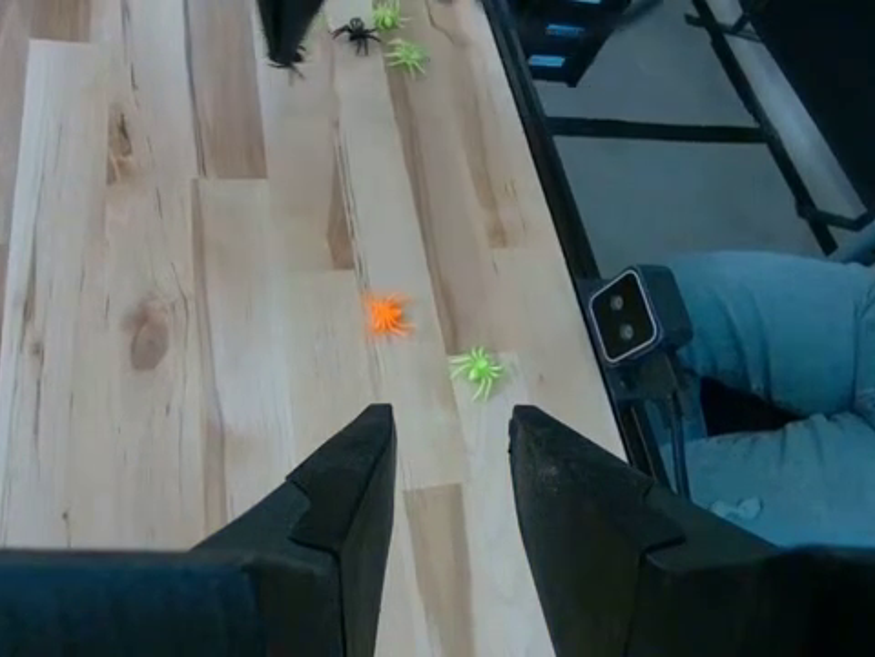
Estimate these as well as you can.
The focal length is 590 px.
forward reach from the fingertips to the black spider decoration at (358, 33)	36.8 cm
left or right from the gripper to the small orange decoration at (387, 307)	left
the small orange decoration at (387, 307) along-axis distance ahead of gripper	22.4 cm
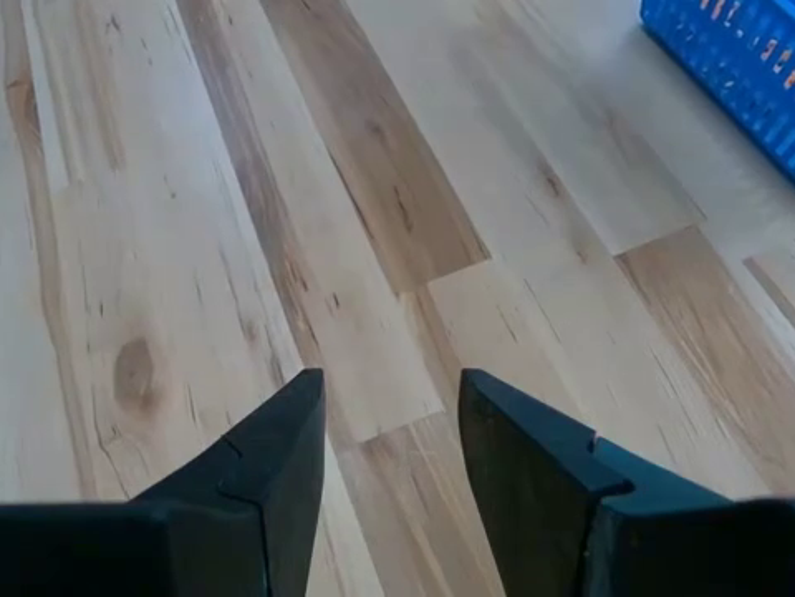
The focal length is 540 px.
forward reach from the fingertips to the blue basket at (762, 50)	13.2 cm
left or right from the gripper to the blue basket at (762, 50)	right
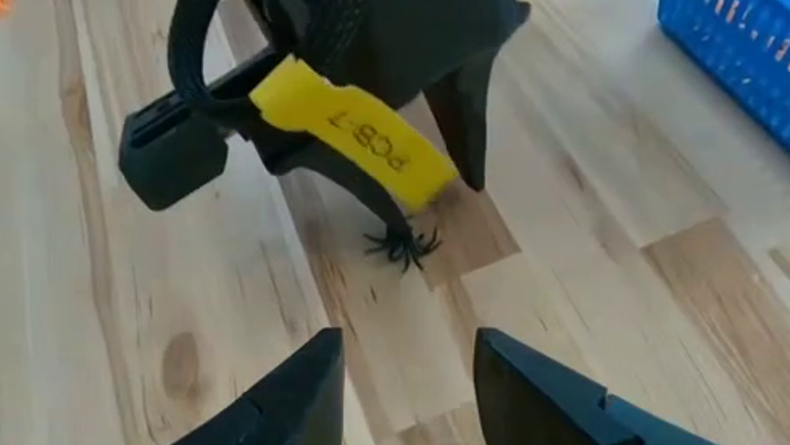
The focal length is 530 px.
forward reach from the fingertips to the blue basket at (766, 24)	13.5 cm
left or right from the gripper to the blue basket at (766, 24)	right
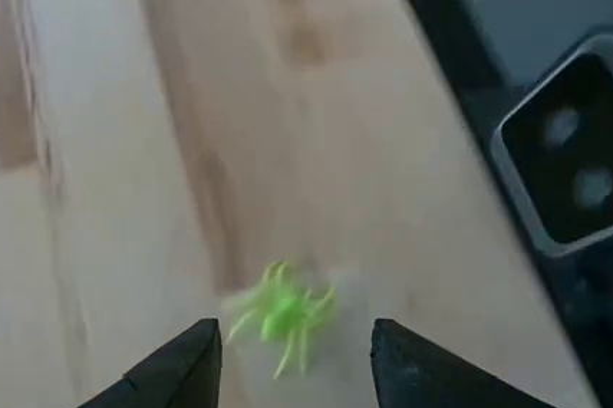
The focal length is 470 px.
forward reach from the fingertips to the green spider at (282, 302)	3.0 cm
